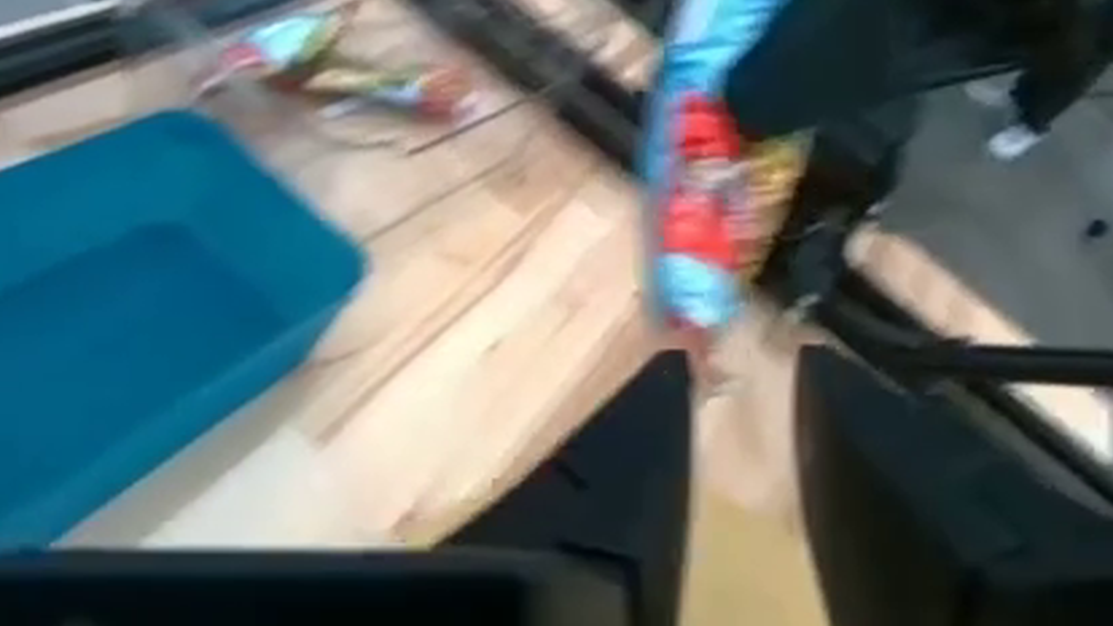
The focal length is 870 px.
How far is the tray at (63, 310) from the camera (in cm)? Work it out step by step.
Real span ≈ 13.8 cm
Opposite edges: (23, 164), (136, 480)
Span in the image = sqrt((136 - 23)^2 + (480 - 164)^2) = 336 px
Depth = focal length * real span / span in the image = 870 * 13.8 / 336 = 35.7 cm
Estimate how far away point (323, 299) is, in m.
0.426
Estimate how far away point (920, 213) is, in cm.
268.3
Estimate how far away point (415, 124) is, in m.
0.582
